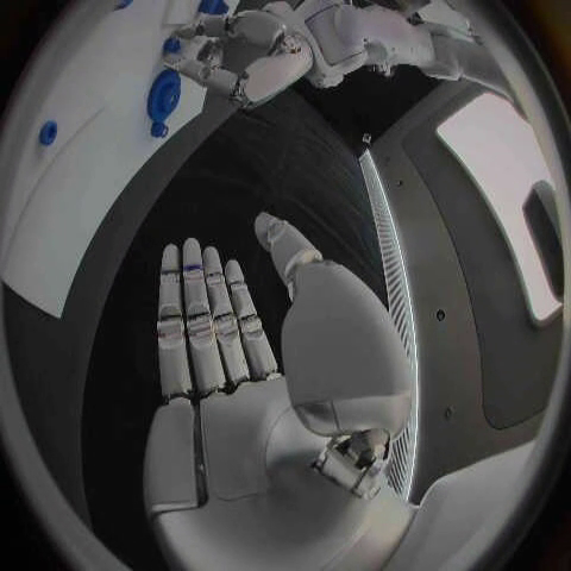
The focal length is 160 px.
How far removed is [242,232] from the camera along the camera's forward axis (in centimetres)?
73.3

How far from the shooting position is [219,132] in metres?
0.79

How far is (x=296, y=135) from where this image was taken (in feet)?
4.24

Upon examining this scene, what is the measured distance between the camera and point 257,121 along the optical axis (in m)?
1.02

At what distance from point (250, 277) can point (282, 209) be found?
16.93 inches

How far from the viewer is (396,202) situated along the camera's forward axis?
166.3cm

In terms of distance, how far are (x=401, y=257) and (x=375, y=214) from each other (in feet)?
2.38

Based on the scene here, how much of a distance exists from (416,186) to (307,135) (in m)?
1.37

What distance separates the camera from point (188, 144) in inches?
11.61

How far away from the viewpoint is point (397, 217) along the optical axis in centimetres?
162.4

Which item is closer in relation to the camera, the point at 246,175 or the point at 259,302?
the point at 259,302

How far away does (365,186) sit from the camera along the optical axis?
2146mm

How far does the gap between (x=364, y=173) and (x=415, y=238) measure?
149.8 centimetres

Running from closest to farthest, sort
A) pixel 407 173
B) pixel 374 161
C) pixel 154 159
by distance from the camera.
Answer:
pixel 154 159
pixel 407 173
pixel 374 161

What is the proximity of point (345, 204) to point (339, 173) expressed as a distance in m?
0.41

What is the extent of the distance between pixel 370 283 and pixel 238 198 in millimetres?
1225

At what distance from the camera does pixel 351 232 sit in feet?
4.49

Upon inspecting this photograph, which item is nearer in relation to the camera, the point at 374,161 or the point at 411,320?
the point at 411,320

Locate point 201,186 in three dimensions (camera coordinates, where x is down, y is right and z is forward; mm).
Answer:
(-381, -393, 670)

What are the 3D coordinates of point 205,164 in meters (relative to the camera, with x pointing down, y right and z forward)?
(-0.503, -0.407, 0.702)

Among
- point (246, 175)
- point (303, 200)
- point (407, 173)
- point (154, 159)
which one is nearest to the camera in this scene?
point (154, 159)

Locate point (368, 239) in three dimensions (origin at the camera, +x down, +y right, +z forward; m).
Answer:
(-0.386, 0.934, 1.585)

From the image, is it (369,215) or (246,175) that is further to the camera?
(369,215)
